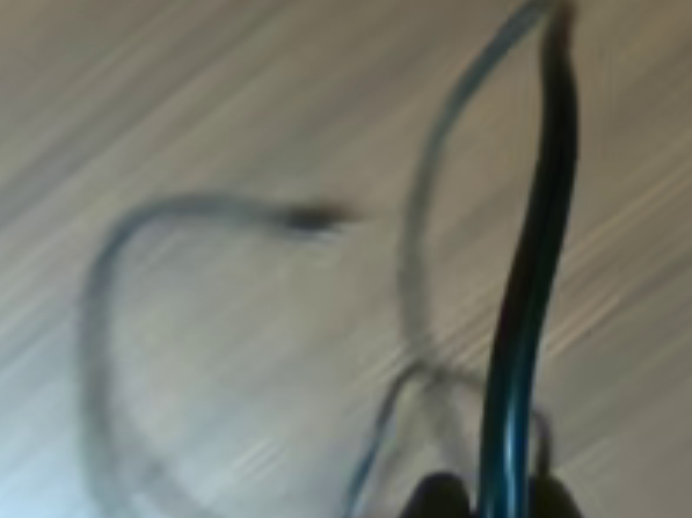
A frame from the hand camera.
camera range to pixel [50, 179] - 40.5 centimetres
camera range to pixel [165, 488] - 39.2 centimetres
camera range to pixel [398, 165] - 36.6 centimetres
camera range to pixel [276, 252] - 37.9 centimetres
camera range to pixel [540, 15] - 35.1 centimetres
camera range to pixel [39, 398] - 40.6 centimetres
